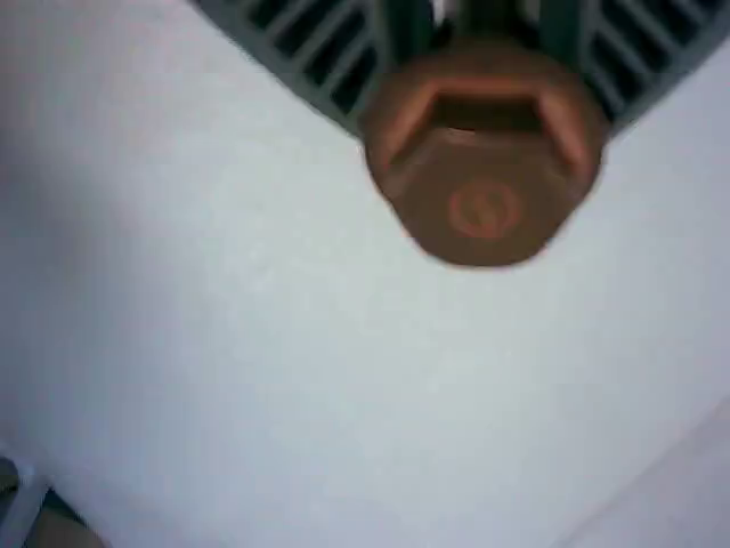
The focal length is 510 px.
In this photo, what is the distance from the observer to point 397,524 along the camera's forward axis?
0.31 metres

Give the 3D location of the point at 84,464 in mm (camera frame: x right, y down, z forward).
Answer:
(-165, 113, 306)

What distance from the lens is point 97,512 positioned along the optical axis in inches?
11.85

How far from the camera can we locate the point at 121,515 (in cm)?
30.1

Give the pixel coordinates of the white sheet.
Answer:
[286,378]

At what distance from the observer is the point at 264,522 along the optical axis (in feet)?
0.99

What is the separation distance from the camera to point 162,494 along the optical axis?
304 mm

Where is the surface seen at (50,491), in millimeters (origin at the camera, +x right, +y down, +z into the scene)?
(-185, 128, 303)

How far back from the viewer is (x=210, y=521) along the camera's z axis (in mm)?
302

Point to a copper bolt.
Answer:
[485, 160]

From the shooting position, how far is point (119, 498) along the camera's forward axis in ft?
0.99

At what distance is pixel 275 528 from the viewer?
0.992 feet
